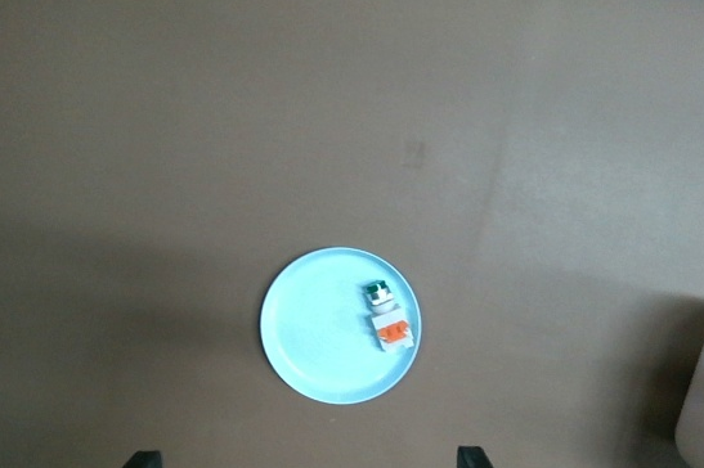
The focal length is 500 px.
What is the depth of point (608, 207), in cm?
56.4
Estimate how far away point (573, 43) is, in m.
0.546
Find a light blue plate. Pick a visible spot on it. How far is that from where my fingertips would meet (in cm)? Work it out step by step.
Where the fingertips would meet: at (313, 459), depth: about 16.4 cm
Light blue plate: at (321, 343), depth: about 59.1 cm
Ahead = object depth - fingertip depth = 59.1 - 16.4 = 42.7 cm
Right of the fingertips: about -1.7 cm
Down from the fingertips: about 2.3 cm
Straight-line distance = sqrt(ahead^2 + right^2 + down^2) = sqrt(42.7^2 + (-1.7)^2 + 2.3^2) = 42.8 cm
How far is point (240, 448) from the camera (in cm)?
61.3
